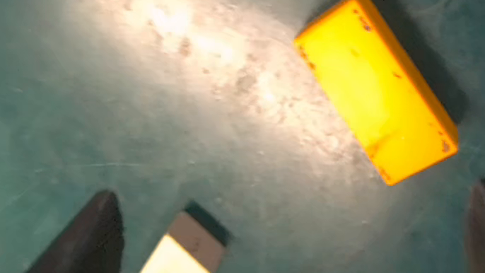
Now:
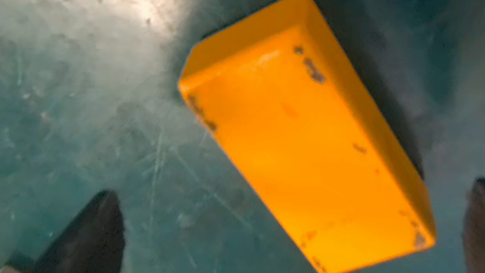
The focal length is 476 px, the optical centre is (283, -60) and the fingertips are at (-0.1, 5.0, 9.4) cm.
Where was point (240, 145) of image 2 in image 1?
[328, 79]
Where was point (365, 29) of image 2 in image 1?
[399, 10]
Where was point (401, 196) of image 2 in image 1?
[428, 111]
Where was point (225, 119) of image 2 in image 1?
[318, 61]
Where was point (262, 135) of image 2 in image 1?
[340, 71]
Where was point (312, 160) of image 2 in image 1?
[370, 86]
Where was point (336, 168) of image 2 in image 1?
[385, 92]
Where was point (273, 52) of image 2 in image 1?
[341, 14]
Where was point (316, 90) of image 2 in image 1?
[367, 36]
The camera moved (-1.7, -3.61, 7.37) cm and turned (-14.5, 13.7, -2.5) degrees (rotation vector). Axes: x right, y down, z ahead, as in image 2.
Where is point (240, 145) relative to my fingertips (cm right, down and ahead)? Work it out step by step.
In image 1: (328, 79)
Lens distortion: small
Without the rotation = (328, 79) rotated by (14.5, -13.7, 2.5) degrees = (210, -46)
Disparity in y = -46 - 145 = -191 px
Pixels from centre = -46 - (-60) = 14 px
Depth = (focal length * move down - pixels from centre * move ahead) / disparity = (476 * (-3.61) - 14 * 7.37) / (-191) = (-1718.36 - 103.18) / (-191) = -1821.54 / (-191) = 9.5 cm
Right of the camera: about -0.9 cm
Down from the camera: about 3.8 cm
From the fingertips = (right, down, depth) - fingertips = (-0.9, 3.8, 9.5) - (-0.1, 5.0, 9.4) = (-0.8, -1.2, 0.1) cm
Would the fingertips close on that exact spot? maybe
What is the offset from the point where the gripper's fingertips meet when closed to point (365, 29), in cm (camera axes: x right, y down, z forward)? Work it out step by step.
In image 1: (399, 10)
Lens distortion: small
Without the rotation = (399, 10) rotated by (14.5, -13.7, 2.5) degrees = (282, -110)
Disparity in y = -110 - 29 = -139 px
Pixels from centre = -110 - (-60) = -50 px
Depth = (focal length * move down - pixels from centre * move ahead) / disparity = (476 * (-3.61) - (-50) * 7.37) / (-139) = (-1718.36 - (-368.5)) / (-139) = -1349.86 / (-139) = 9.7 cm
Right of the camera = (x - centre x) * depth / focal length = (365 - 283) * 9.7 / 476 = 1.7 cm
Down from the camera = (y - centre y) * depth / focal length = (29 - (-60)) * 9.7 / 476 = 1.8 cm
From the fingertips = (right, down, depth) - fingertips = (1.7, 1.8, 9.7) - (-0.1, 5.0, 9.4) = (1.8, -3.2, 0.3) cm
Would the fingertips close on that exact spot? no
